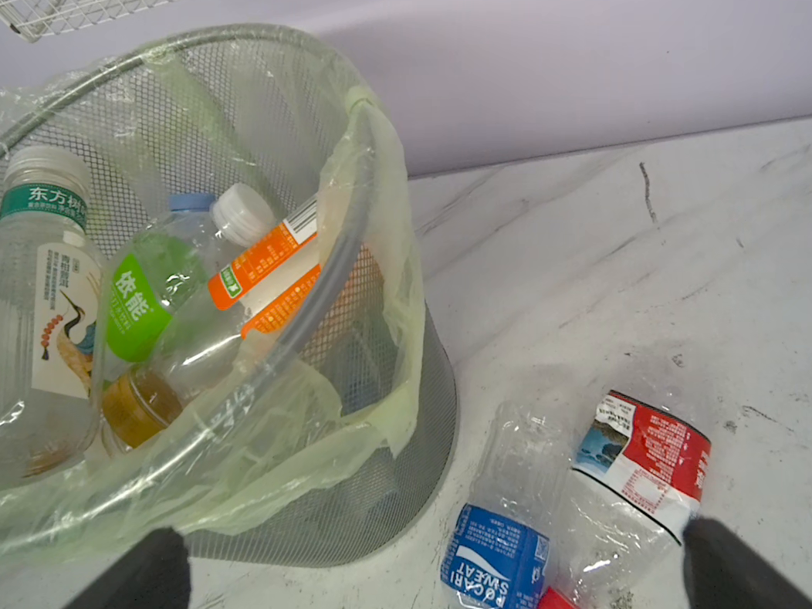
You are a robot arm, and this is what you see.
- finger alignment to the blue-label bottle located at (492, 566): Right 3.8 centimetres, then down 21.5 centimetres.
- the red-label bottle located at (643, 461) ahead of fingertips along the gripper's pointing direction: 19.5 centimetres.
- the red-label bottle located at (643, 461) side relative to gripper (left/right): Right.
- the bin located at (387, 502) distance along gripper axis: 17.3 centimetres.
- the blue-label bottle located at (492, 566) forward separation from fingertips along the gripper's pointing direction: 14.4 centimetres.
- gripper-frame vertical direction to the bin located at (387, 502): Down.
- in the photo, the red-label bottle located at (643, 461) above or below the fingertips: Above.
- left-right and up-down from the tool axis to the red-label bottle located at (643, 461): Right 14.4 centimetres, then down 18.5 centimetres.
